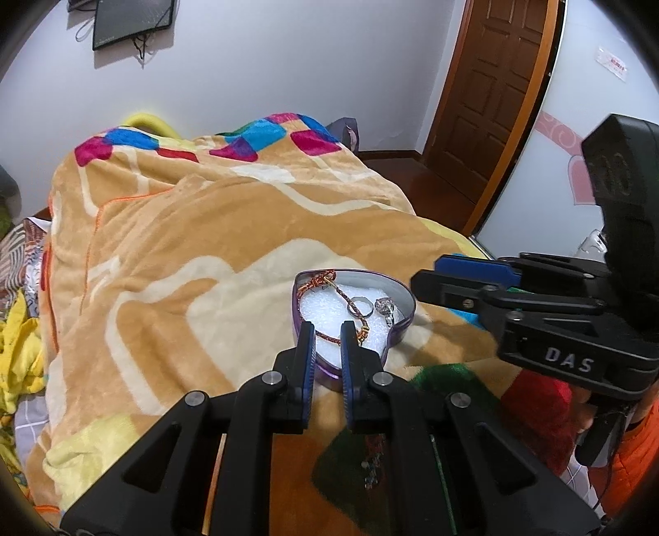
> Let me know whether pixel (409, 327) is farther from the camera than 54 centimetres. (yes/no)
No
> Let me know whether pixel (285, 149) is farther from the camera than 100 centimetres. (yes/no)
No
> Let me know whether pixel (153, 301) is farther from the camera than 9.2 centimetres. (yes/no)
Yes
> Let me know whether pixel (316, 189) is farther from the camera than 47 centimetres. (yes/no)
No
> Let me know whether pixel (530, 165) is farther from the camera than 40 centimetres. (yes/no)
Yes
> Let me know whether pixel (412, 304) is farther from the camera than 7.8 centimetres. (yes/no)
Yes
